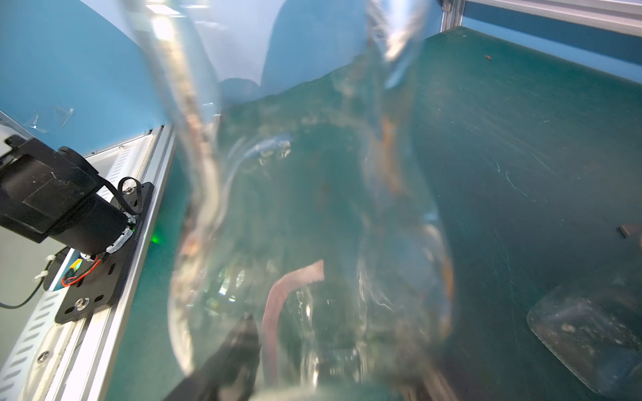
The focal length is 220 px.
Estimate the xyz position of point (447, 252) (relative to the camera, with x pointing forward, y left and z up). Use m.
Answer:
(0.227, -0.128, -0.062)

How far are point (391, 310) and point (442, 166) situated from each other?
188 millimetres

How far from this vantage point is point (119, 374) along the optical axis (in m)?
0.224

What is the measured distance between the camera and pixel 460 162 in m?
0.297

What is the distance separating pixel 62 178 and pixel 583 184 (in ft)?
1.824

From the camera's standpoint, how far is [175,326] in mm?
242

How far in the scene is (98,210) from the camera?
0.276 meters

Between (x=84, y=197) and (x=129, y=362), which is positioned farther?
(x=84, y=197)

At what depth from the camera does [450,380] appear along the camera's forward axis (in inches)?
6.68

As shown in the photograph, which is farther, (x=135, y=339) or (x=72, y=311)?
(x=72, y=311)

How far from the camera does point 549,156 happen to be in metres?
0.274

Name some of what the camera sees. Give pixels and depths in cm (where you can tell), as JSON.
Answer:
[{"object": "glass", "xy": [312, 208]}, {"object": "label strip", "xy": [278, 305], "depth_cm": 23.2}]

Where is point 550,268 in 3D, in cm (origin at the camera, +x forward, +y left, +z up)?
(20.0, -20.4, -6.8)

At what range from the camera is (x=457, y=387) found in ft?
0.545

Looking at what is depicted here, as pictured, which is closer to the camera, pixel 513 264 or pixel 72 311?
pixel 513 264

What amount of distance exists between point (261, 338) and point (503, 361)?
200 mm

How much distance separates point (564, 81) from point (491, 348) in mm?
412

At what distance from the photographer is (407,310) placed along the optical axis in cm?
20.2
